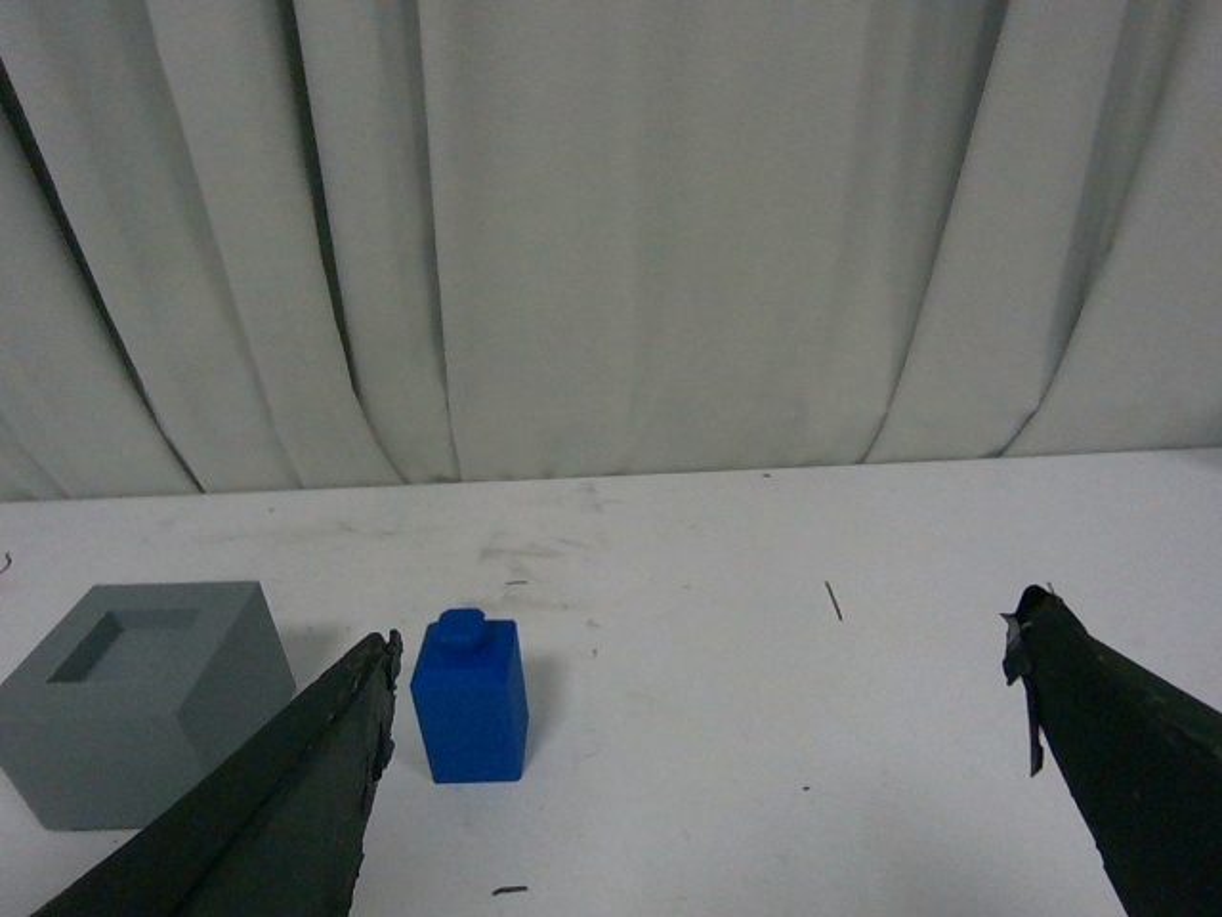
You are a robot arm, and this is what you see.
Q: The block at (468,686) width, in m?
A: 0.053 m.
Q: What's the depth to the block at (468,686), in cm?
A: 34.5 cm.
